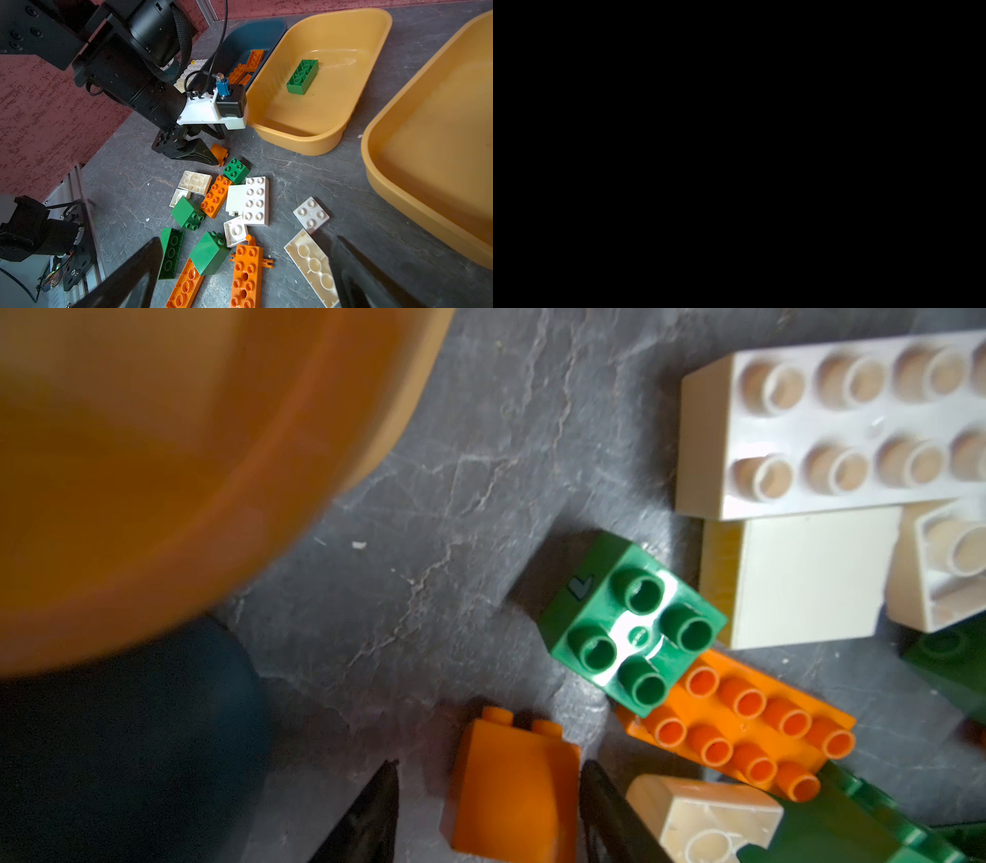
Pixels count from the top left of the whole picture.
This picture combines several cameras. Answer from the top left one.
How much farther away does the surface at <241, 12> sit than the teal tub seen at <256, 34>? [m] Reply in plain English. -> Around 0.202m, I think.
The surface at <290, 279> is how far from the camera? [m] Reply in plain English. -> 0.205m from the camera.
How far into the scene is the surface at <56, 266>, counting from the camera? [m] Reply in plain English. -> Its depth is about 0.363m.
what's the gap in depth from the surface at <183, 177> to the surface at <86, 190>
[m] Reply in plain English. -> Around 0.167m, I think.
When you look at this picture and think about how far things are from the camera, which would you say is nearer, the surface at <151, 241> or the surface at <425, 171>? Reply in plain English. -> The surface at <151, 241>, I think.
